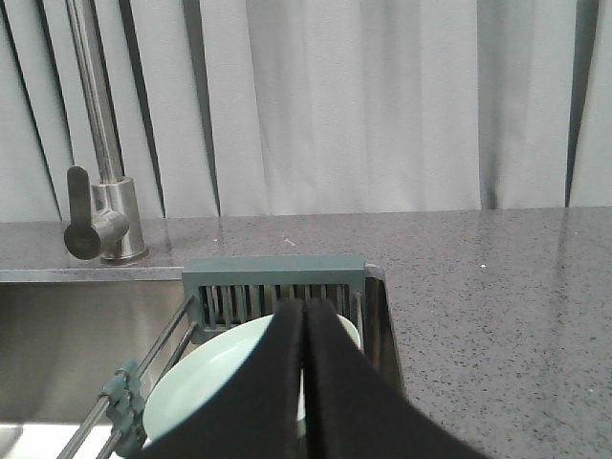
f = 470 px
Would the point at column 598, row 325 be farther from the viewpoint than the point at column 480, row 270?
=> no
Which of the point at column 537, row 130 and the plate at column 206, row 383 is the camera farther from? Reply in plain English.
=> The point at column 537, row 130.
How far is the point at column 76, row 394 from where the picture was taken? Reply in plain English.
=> That's 56.8 cm.
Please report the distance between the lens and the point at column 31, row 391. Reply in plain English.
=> 57.2 cm.
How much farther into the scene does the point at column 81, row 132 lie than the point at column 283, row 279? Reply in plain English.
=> 16.1 cm more distance.
